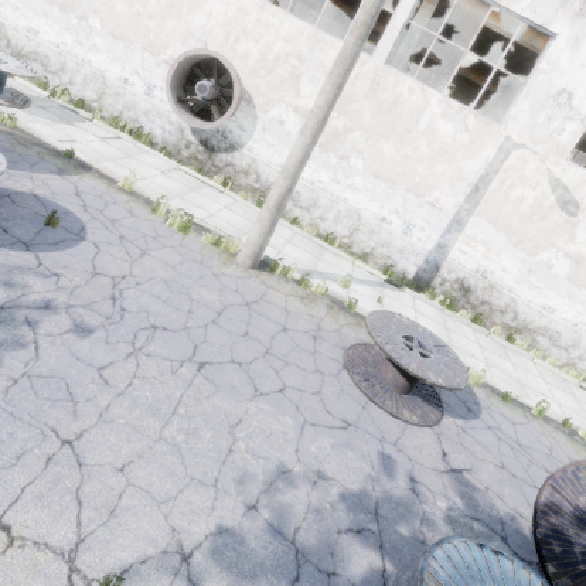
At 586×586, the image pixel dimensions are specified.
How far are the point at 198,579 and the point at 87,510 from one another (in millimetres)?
1166

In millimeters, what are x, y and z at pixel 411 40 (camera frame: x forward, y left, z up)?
(13919, -3947, 8423)

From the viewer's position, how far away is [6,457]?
449 cm

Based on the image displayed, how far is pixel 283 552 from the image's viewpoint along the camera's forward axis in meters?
4.97

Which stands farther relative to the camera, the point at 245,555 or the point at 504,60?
the point at 504,60

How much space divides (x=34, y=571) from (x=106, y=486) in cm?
87

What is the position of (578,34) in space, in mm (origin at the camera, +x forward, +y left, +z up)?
(10632, -7428, 6705)

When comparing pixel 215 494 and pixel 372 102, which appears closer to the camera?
pixel 215 494

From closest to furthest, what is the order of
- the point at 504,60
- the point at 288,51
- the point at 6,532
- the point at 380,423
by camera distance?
the point at 6,532
the point at 380,423
the point at 288,51
the point at 504,60

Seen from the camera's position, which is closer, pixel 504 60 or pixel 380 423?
pixel 380 423

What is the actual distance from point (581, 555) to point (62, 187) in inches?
409

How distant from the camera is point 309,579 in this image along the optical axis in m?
4.86

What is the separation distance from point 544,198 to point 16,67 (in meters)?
14.9

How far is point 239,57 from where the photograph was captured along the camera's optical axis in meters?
12.6

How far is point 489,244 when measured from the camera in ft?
43.0

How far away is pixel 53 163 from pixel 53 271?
169 inches

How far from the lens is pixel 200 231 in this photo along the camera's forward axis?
1048 cm

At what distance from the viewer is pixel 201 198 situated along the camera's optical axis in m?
12.3

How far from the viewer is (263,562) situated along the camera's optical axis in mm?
4793

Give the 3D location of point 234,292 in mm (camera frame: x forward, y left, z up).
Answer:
(8859, 1110, 63)

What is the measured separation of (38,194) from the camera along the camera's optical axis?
8.58 m

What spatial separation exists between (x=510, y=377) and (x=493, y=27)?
10918 mm

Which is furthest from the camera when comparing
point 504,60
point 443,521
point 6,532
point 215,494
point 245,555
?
point 504,60
